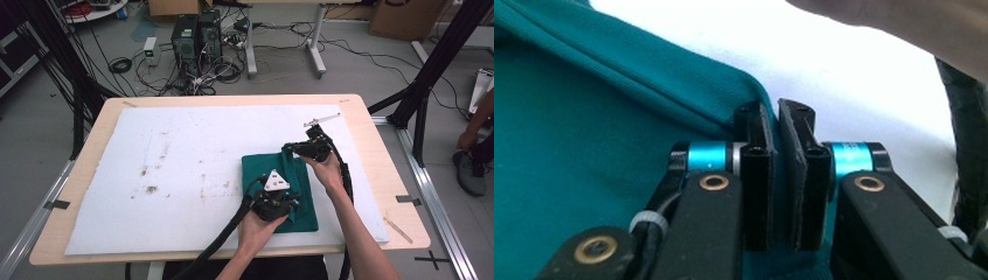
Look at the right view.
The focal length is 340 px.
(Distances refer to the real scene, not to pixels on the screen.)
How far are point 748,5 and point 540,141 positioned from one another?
0.175m

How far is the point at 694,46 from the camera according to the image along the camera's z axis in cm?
21.8

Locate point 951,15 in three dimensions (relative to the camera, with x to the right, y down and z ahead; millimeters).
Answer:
(82, -49, 132)

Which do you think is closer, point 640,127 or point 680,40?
point 640,127

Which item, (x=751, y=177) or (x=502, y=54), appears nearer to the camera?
(x=751, y=177)

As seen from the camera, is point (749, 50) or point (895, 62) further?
point (895, 62)

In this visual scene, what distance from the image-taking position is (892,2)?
140 millimetres

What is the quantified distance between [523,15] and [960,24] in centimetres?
18.6

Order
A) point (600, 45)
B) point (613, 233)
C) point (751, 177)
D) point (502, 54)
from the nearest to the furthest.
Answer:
point (613, 233), point (751, 177), point (600, 45), point (502, 54)

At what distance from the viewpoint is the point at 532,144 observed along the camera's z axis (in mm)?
151

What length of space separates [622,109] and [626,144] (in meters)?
0.019

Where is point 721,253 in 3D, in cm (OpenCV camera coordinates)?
(-0.3, 1.8, 5.6)

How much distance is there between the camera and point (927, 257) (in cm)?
5.4

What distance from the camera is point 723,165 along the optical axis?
87 millimetres

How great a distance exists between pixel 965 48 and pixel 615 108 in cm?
15.5

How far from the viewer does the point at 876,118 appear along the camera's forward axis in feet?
0.711

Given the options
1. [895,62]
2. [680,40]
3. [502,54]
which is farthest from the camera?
[895,62]

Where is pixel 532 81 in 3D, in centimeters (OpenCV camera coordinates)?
(-10.3, -2.9, 16.8)

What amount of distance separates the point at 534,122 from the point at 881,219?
15.5cm

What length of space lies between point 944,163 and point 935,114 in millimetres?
40

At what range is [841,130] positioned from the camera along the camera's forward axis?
205 millimetres

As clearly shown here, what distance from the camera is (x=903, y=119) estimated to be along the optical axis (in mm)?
221

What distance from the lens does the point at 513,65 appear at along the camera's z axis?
170mm
